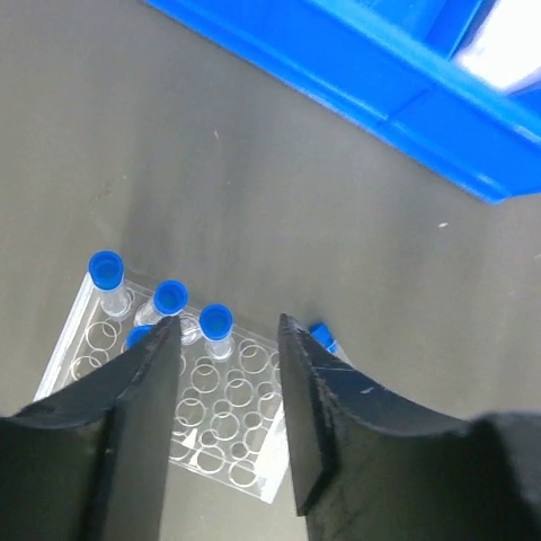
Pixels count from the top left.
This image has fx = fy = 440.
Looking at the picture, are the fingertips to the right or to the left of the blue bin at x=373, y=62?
Left
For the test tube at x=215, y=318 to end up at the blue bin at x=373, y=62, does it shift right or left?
Right
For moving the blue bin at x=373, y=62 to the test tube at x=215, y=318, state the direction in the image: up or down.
Down
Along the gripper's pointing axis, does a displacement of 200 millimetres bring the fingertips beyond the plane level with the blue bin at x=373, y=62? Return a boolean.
True
